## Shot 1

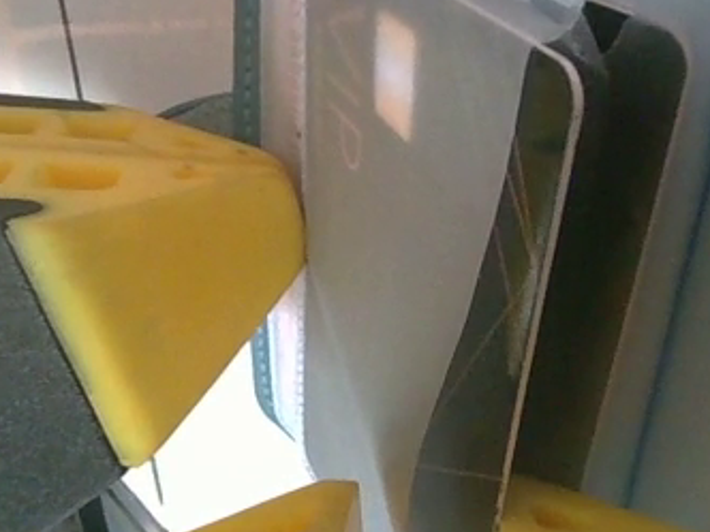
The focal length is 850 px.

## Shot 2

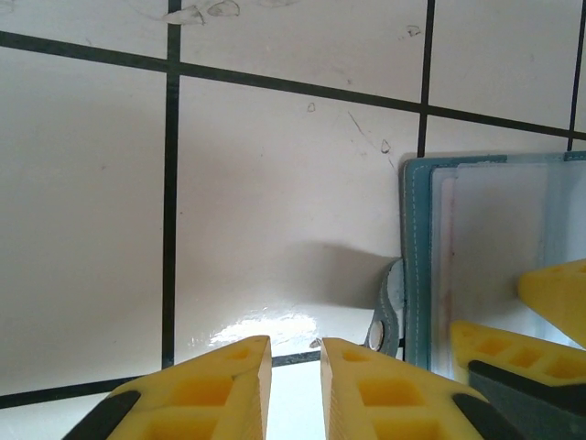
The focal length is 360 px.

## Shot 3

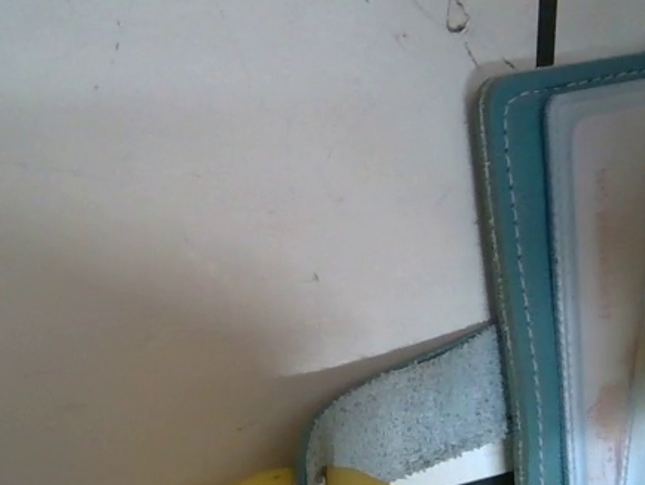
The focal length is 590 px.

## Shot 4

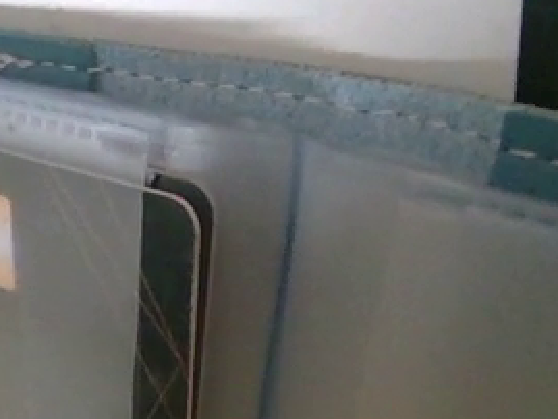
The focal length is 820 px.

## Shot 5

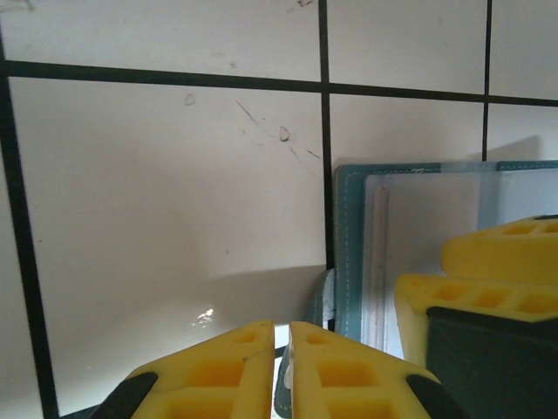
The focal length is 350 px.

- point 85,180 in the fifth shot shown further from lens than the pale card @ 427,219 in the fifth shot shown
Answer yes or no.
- no
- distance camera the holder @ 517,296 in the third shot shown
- It's roughly 0.103 meters from the lens.
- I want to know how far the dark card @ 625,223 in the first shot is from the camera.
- Roughly 0.074 meters.
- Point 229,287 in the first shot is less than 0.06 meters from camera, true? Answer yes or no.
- no
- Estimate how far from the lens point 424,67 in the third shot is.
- Maybe 0.093 meters.
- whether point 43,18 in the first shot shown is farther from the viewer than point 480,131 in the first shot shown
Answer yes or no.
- yes
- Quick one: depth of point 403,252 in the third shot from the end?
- I'd estimate 0.096 meters.
